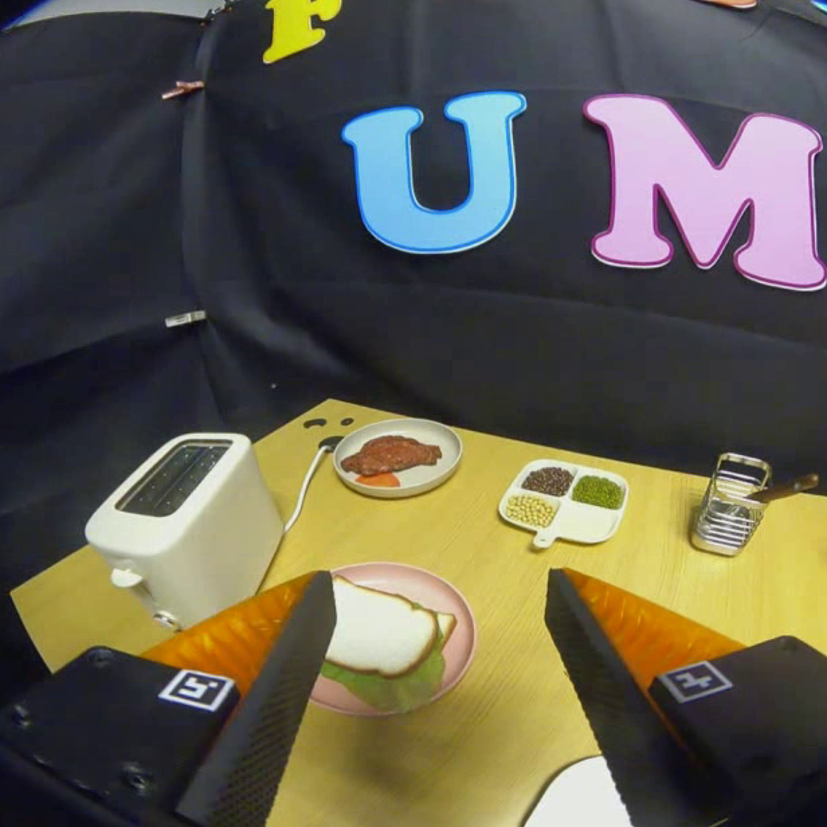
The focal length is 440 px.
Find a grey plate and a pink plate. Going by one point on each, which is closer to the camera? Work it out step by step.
Grey plate: at (438, 466), depth ≈ 65.4 cm
Pink plate: at (461, 654), depth ≈ 33.6 cm
Compare the depths: 33.6 < 65.4
Closer: pink plate
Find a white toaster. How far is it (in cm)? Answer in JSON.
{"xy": [187, 526], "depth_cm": 32.2}
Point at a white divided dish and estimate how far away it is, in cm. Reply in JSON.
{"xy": [579, 524], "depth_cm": 49.9}
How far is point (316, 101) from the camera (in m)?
0.596
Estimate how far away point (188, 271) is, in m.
0.896
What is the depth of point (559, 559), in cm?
46.3
